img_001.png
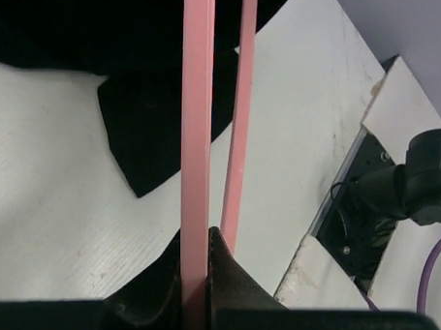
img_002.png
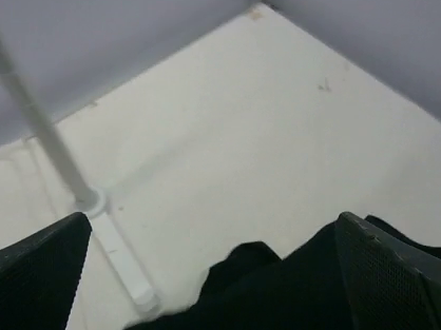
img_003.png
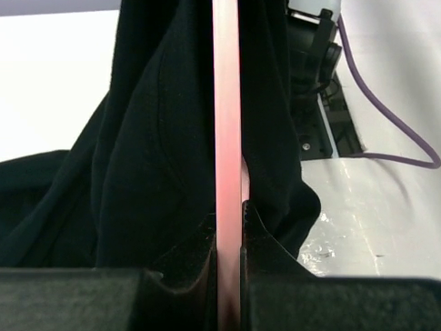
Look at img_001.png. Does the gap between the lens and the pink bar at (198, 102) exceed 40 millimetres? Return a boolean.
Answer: True
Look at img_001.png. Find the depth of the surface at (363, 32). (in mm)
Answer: Maybe 655 millimetres.
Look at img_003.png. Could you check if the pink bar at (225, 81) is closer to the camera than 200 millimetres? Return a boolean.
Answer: True
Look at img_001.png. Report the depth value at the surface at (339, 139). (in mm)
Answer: Estimated at 506 millimetres.
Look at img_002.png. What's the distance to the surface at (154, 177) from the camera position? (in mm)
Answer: Approximately 664 millimetres.
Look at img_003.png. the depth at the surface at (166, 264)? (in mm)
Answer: It's roughly 85 millimetres from the lens.
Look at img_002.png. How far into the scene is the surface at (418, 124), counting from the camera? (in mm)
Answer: About 743 millimetres from the camera.
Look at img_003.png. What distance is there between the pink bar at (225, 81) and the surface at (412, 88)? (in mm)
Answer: It's about 516 millimetres.
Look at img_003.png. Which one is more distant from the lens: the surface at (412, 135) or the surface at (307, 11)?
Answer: It would be the surface at (412, 135).
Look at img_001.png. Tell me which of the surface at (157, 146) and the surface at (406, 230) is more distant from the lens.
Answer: The farther one is the surface at (406, 230).
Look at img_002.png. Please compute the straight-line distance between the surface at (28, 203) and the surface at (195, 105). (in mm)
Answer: My estimate is 321 millimetres.
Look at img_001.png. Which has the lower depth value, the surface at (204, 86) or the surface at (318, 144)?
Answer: The surface at (204, 86) is nearer the lens.
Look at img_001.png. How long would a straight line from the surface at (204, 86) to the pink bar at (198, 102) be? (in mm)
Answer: roughly 4 millimetres
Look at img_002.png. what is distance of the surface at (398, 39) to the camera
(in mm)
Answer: Roughly 777 millimetres from the viewpoint.
